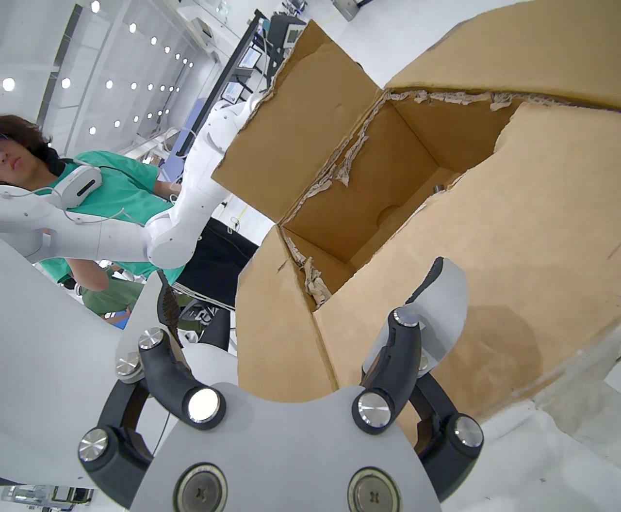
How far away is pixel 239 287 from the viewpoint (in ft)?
1.18

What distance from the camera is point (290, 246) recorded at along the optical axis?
1.003 ft

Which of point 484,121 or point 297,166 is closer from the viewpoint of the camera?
point 484,121

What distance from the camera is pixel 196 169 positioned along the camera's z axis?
495mm

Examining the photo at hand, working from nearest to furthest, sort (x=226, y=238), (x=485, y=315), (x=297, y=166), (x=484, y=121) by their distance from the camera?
(x=485, y=315), (x=484, y=121), (x=297, y=166), (x=226, y=238)

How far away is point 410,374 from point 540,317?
81mm

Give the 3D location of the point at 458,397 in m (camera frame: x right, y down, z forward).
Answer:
(0.081, 0.073, 0.108)

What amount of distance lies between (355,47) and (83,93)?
14.359ft

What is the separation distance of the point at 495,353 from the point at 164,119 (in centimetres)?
637.1

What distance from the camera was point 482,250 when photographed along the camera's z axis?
0.410 feet

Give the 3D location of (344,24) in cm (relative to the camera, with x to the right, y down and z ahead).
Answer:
(84.4, -383.4, 369.9)

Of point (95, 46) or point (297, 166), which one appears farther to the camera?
point (95, 46)

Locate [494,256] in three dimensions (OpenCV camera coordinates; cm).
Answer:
(10.7, 0.3, 11.9)

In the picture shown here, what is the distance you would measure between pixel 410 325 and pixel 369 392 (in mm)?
29

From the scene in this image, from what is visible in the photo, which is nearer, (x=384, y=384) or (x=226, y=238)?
(x=384, y=384)

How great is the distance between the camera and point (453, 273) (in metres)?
0.09

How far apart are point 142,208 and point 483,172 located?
0.92 metres

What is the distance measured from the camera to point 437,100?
21.1cm

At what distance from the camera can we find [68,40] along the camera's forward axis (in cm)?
294.8

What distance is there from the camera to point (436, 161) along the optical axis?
13.42 inches

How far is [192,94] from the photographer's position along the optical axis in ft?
15.91

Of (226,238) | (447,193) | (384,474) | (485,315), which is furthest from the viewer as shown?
(226,238)

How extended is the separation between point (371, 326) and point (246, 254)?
0.87 metres
